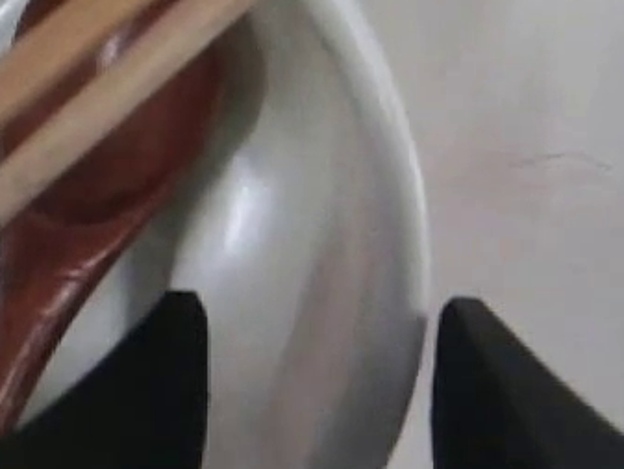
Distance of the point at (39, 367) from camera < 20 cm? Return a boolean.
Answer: true
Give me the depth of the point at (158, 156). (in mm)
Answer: 148 mm
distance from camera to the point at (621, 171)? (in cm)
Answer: 15.4 cm
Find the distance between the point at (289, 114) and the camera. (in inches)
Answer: 6.4 in
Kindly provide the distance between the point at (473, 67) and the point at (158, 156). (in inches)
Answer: 2.2 in
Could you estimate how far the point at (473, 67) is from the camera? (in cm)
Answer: 15.5 cm
